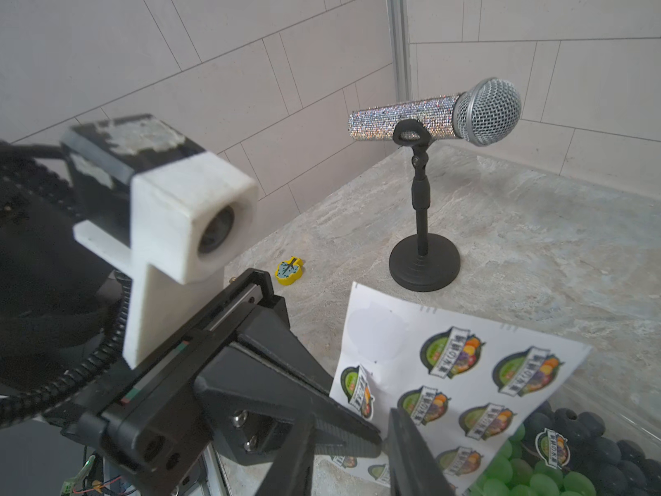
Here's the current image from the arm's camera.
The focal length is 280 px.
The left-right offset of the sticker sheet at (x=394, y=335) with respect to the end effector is 1.5 centimetres right.
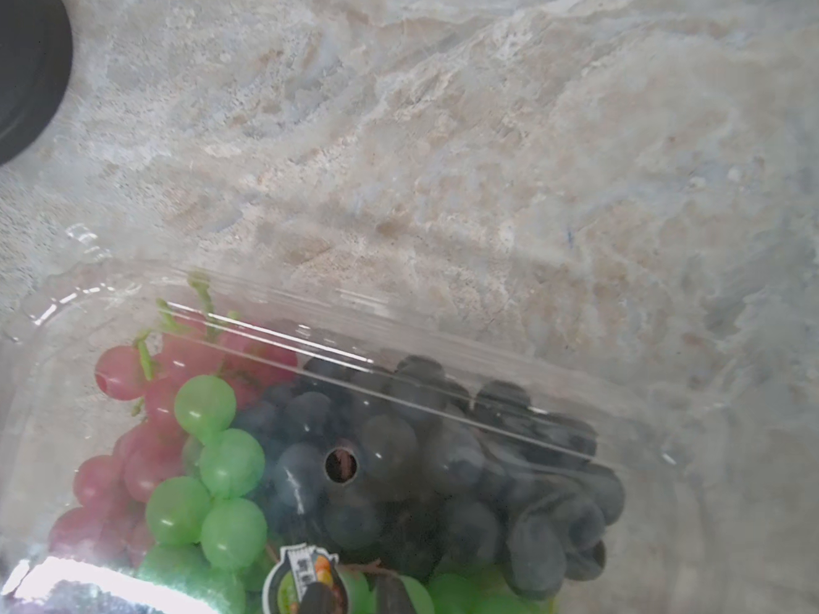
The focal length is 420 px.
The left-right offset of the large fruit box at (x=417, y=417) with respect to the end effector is 1.9 centimetres right.
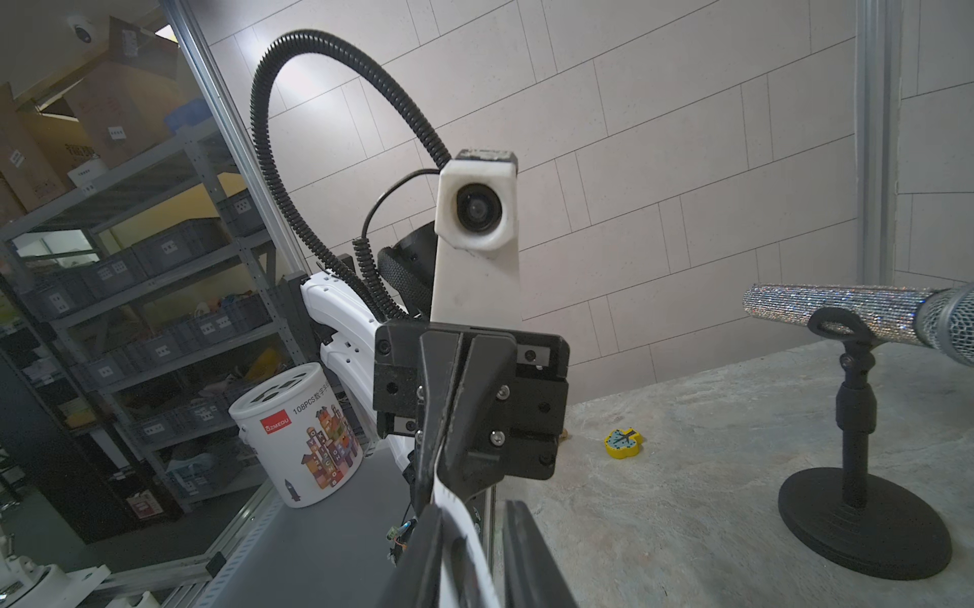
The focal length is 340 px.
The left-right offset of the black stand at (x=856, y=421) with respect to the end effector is 33.9 centimetres right.
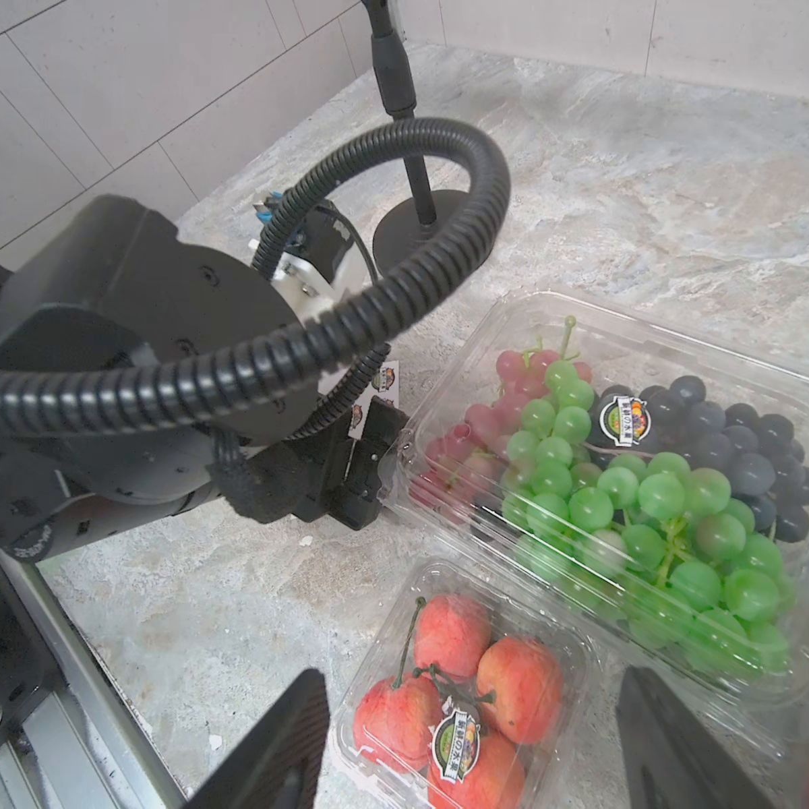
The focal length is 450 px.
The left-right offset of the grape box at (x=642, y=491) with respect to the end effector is 7.4 centimetres right.
